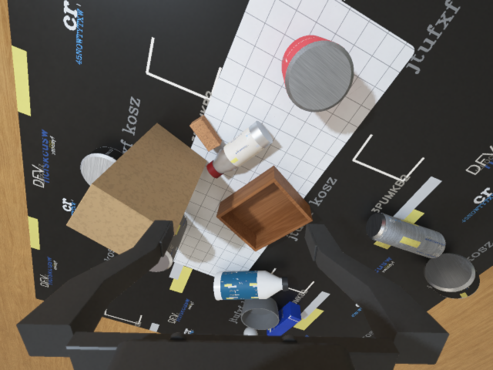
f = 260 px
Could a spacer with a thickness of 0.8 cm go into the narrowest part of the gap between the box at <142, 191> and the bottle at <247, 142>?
No
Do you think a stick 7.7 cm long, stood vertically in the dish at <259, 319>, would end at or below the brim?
No
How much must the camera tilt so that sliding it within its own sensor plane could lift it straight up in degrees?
~57°
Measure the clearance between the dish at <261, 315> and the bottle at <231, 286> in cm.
~4.8 cm
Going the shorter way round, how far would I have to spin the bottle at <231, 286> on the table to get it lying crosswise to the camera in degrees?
~9°
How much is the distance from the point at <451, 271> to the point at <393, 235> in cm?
~16.5 cm
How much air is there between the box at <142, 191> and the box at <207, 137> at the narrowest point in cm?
~2.6 cm
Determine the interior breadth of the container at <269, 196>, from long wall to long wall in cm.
~10.3 cm
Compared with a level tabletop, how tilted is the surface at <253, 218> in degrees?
~0°
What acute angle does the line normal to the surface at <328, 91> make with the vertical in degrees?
~0°
